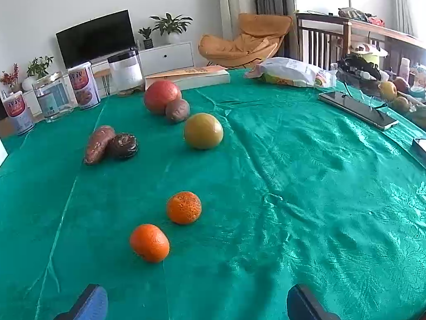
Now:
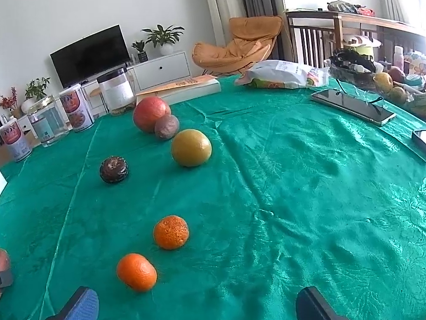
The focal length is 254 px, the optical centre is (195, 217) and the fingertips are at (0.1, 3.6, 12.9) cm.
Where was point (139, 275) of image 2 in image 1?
[154, 245]
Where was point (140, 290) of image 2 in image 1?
[152, 261]
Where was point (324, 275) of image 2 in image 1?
[329, 258]
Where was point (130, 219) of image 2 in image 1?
[140, 193]
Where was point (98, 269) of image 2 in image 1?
[107, 240]
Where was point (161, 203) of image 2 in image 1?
[172, 180]
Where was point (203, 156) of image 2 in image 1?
[215, 140]
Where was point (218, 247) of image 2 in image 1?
[229, 224]
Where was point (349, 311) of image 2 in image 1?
[352, 292]
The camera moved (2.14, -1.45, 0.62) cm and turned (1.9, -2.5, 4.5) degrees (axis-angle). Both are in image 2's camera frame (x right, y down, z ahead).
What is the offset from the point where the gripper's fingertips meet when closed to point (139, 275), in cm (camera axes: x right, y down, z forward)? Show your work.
Match in image 1: (154, 245)
Lens distortion: small
With the camera's turn undone = (154, 245) rotated by (-1.9, 2.5, -4.5) degrees = (168, 256)
Parallax in x = 168 − 139 = 29 px
Pixels from centre = 168 − 195 = -27 px
Depth = (focal length × move right − pixels from centre × move ahead) / parallax = (254 × 2.14 − (-27) × 0.62) / 29 = (543.56 − (-16.74)) / 29 = 560.3 / 29 = 19.3 cm
Right of the camera ≈ -4.4 cm
Down from the camera ≈ 4.6 cm
From the fingertips = (right, down, depth) − fingertips = (-4.4, 4.6, 19.3) − (0.1, 3.6, 12.9) = (-4.5, 1.0, 6.4) cm
Would closing now pinch that exact spot? no
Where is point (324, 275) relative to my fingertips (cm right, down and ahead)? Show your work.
Match in image 1: (329, 258)
Lens distortion: too large to triangulate
Depth by eye ≈ 17.3 cm
Right of the camera ≈ 9.9 cm
Down from the camera ≈ 4.4 cm
From the fingertips = (right, down, depth) − fingertips = (9.9, 4.4, 17.3) − (0.1, 3.6, 12.9) = (9.8, 0.8, 4.4) cm
Would closing now pinch that exact spot? no
